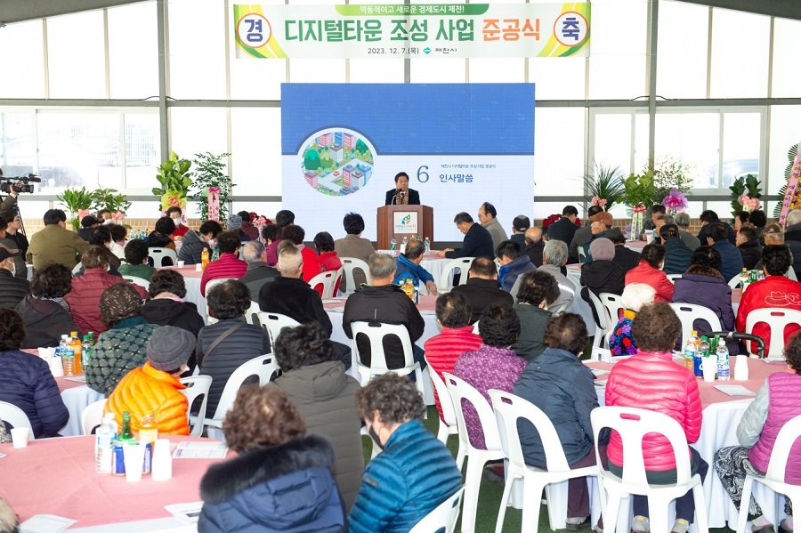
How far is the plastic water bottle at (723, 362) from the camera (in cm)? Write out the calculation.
Opposite edges: (722, 338), (723, 381)
Physical size: about 21.9 cm
Apparent size = sqrt((723 - 722)^2 + (381 - 338)^2) = 43 px
Focal length: about 900 px
Depth = focal length * physical size / apparent size = 900 * 21.9 / 43 = 458.4 cm
